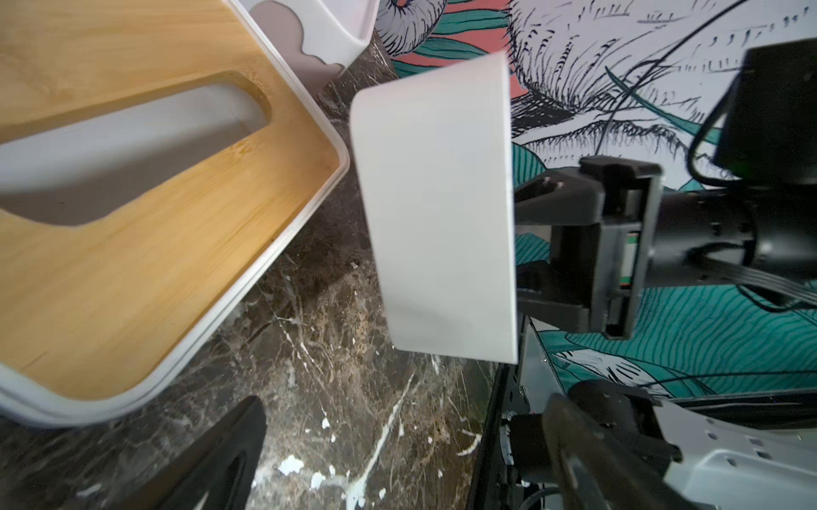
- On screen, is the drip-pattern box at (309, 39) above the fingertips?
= yes
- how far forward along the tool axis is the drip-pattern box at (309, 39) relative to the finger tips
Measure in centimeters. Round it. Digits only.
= 18
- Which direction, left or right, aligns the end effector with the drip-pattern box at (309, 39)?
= left
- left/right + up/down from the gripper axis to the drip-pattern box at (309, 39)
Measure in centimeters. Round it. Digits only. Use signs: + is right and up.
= -6, 12
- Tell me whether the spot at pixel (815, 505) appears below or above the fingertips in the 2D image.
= below
